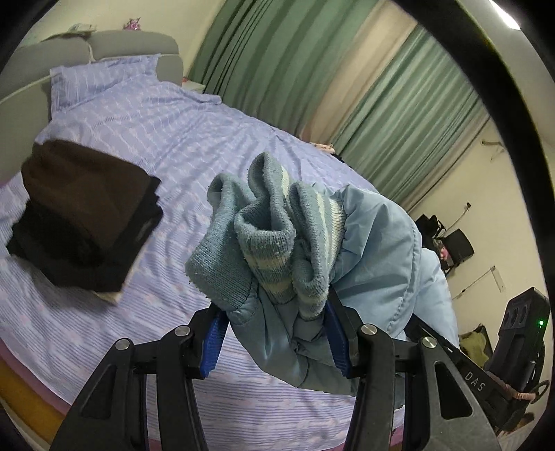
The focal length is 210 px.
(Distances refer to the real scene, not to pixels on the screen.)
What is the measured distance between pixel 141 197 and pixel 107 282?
16.9 cm

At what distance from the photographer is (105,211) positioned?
0.253m

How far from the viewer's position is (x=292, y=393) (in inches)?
13.87

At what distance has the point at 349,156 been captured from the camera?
2229mm

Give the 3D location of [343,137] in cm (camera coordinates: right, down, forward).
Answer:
(76.0, -108.0, 209.4)

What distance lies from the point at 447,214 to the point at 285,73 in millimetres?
2667

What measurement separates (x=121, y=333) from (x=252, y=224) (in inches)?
14.73

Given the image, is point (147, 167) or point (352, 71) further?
point (352, 71)

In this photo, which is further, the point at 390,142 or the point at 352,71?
the point at 390,142

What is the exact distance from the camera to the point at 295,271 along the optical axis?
0.284 feet

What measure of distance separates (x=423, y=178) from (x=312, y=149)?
1948 millimetres

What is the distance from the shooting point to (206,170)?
647 millimetres

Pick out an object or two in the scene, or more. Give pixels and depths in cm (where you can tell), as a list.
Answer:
- bed (146,132): 55.8 cm
- matching pillow (97,76)

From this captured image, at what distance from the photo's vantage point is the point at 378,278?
11.2 centimetres

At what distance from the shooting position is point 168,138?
653 mm

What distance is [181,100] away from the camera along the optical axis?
2.639ft

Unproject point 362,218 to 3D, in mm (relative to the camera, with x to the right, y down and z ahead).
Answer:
(49, -10, 113)

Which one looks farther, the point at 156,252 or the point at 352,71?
the point at 352,71
